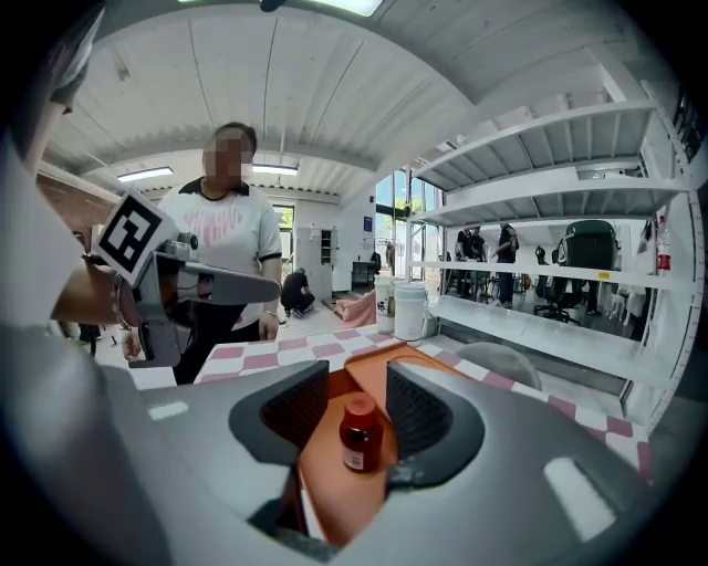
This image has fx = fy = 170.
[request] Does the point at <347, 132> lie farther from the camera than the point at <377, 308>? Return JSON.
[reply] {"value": true}
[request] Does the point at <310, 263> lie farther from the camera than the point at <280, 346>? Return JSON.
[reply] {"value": true}
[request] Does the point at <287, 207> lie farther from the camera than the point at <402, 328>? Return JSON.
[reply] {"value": true}
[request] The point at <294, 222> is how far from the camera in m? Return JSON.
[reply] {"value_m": 3.9}
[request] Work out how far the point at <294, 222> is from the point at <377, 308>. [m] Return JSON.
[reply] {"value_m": 4.0}
